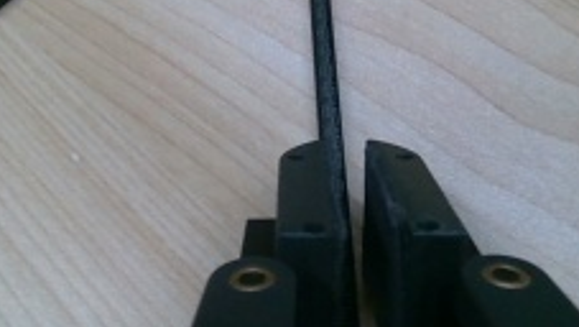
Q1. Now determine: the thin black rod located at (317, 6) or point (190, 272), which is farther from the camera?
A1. thin black rod located at (317, 6)

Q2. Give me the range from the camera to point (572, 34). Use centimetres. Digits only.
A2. 12.5

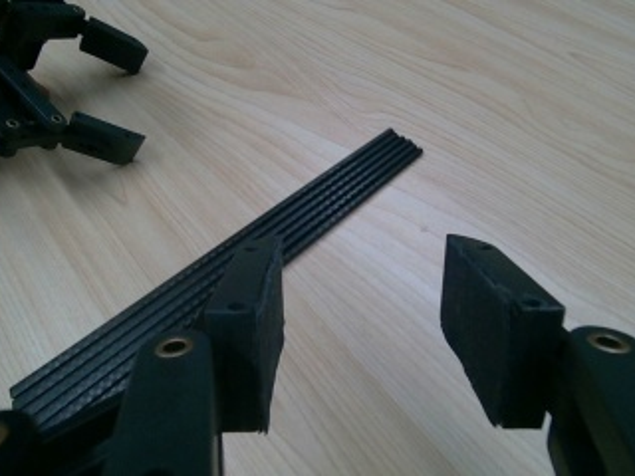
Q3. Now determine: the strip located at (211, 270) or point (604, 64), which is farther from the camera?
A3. point (604, 64)

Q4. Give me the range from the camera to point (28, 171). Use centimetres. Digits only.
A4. 27.4

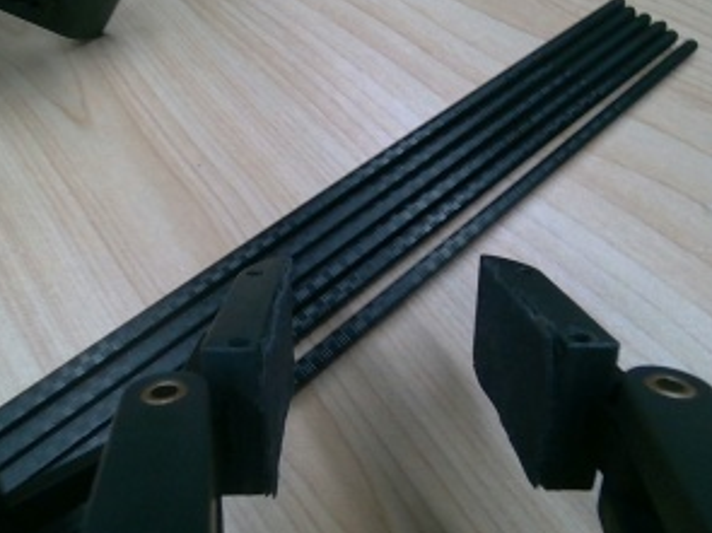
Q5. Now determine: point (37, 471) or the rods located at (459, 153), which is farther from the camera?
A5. rods located at (459, 153)

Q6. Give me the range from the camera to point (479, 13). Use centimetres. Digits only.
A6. 16.3

